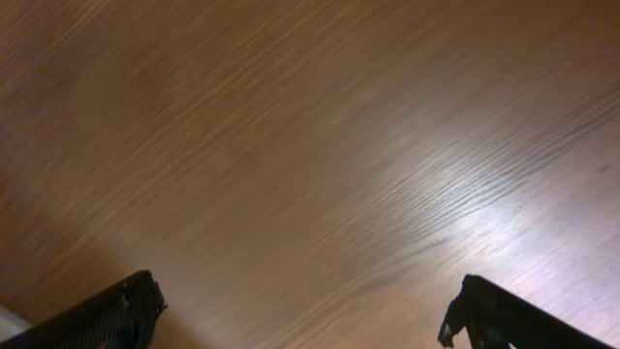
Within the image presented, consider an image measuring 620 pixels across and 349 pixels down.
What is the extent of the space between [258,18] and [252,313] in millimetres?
215

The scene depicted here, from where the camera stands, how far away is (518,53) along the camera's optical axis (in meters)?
0.221

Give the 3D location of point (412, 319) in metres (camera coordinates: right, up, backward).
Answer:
(0.090, -0.125, -0.267)

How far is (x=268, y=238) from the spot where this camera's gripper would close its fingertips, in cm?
14.3

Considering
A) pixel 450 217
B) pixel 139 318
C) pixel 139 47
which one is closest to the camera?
pixel 139 318

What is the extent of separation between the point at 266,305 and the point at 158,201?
11.6cm

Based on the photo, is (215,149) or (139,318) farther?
(215,149)

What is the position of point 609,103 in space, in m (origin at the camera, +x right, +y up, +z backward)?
(0.232, 0.054, -0.239)

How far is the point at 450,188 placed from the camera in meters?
0.241

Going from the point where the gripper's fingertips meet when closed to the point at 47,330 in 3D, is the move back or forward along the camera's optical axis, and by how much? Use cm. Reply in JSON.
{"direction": "back", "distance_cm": 3.5}

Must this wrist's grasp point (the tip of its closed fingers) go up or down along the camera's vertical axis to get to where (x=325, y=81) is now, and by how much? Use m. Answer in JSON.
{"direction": "up", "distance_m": 0.096}

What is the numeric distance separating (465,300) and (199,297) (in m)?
0.205

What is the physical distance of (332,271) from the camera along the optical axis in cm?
24.7

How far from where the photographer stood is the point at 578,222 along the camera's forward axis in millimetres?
263

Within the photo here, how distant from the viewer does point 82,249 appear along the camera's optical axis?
22.1 centimetres

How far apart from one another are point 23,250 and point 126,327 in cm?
20.4

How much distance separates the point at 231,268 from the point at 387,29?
0.202 metres

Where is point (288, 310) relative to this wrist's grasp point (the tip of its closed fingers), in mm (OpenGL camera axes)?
(-15, -75, -157)

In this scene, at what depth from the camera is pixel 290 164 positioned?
0.222m

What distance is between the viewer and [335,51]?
20.7cm

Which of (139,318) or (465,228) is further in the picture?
(465,228)

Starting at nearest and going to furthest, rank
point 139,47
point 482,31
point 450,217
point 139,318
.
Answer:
point 139,318 → point 139,47 → point 482,31 → point 450,217

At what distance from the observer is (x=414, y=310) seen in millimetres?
265

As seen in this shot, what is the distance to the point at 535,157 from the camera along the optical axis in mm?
243

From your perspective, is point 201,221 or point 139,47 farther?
point 201,221

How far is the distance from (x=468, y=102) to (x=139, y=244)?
25.8 cm

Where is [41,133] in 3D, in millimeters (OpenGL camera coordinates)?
(-170, 26, -199)
